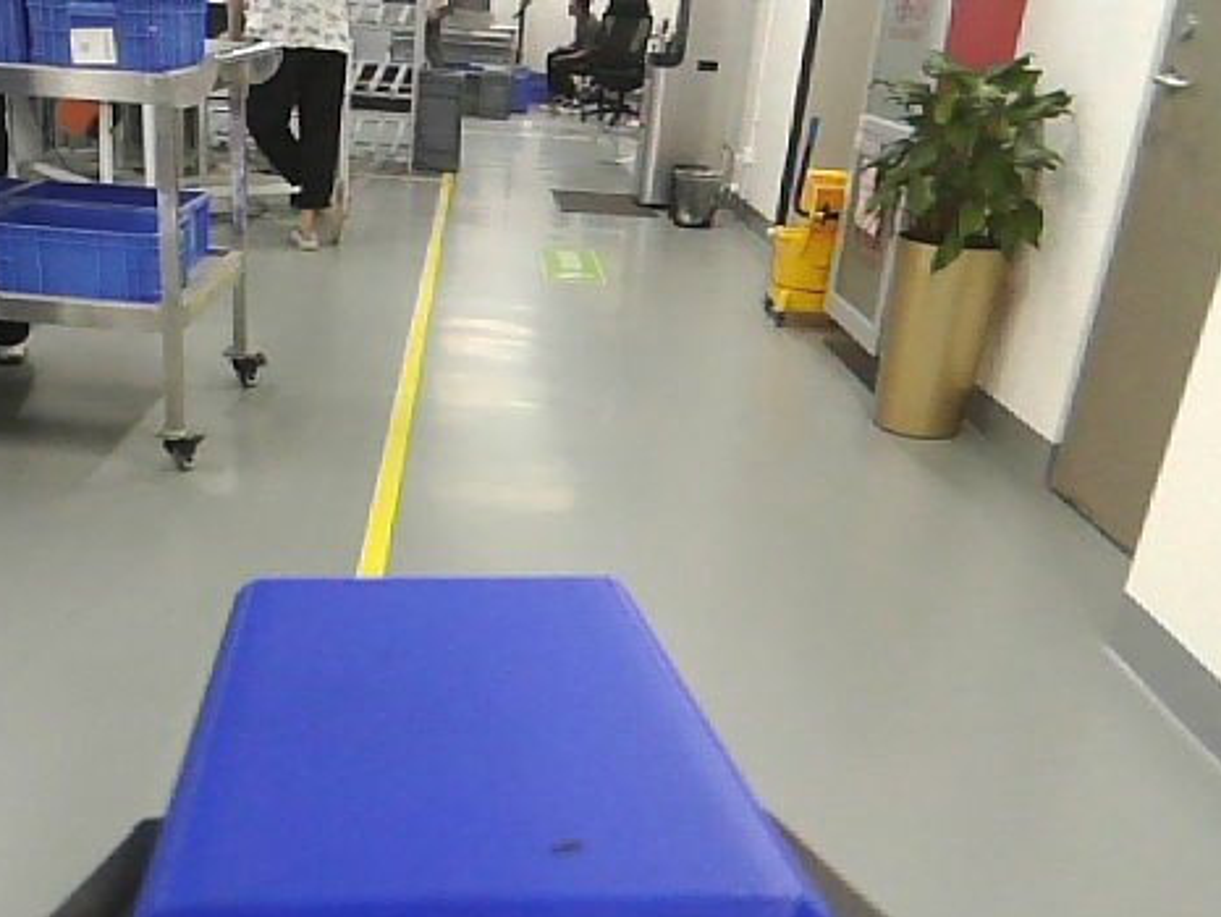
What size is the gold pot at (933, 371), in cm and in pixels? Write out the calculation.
True span ≈ 47.2 cm
Endpoints: (924, 436), (950, 265)
Span in the image = sqrt((950 - 924)^2 + (436 - 265)^2) = 173 px
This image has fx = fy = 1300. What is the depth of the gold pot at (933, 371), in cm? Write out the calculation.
Depth = focal length * true span / span in the image = 1300 * 47.2 / 173 = 354.7 cm
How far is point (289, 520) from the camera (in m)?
2.85
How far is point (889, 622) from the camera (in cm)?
257.2
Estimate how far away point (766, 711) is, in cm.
221.8
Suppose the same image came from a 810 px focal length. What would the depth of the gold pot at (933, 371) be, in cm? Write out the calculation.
Depth = focal length * true span / span in the image = 810 * 47.2 / 173 = 221.0 cm
